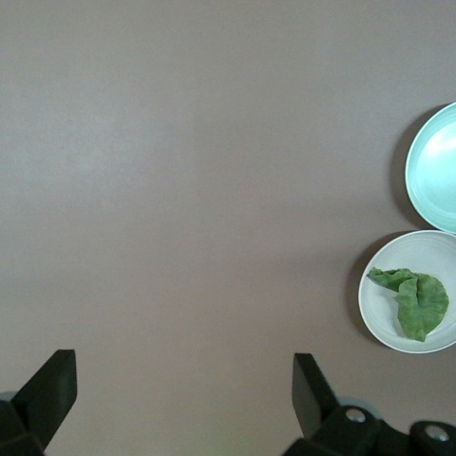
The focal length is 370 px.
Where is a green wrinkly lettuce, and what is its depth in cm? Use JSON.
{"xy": [424, 301], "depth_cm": 55.5}
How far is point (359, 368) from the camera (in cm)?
60.8
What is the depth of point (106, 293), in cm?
59.8
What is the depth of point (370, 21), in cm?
52.1
